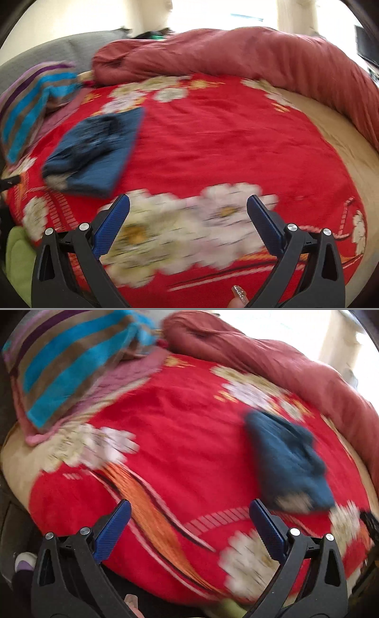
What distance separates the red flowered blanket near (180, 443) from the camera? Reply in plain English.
Its depth is about 22.5 centimetres.
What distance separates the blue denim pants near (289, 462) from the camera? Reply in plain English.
Its depth is about 16.6 centimetres.
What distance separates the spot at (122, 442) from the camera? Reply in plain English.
Its depth is about 20.2 centimetres.
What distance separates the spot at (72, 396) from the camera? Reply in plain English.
Its depth is about 22.0 centimetres.
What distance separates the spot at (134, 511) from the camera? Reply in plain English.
Its depth is about 13.4 centimetres.
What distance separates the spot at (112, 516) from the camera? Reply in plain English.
Its depth is about 8.1 centimetres.
